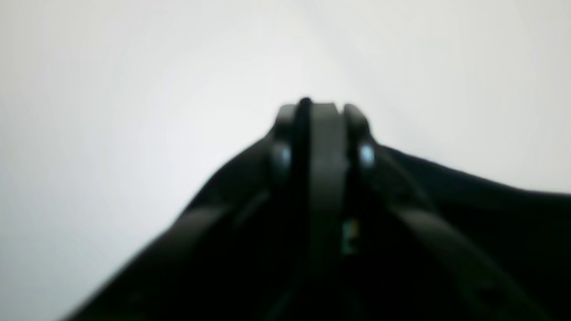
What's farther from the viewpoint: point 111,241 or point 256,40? Point 256,40
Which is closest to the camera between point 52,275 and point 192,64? Point 52,275
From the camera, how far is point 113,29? 23.2 centimeters
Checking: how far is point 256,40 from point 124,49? 7.0 centimeters
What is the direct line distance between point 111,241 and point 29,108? 7.8 centimeters
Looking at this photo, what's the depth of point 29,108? 21.2 centimeters
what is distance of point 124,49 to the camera 23.0 centimeters
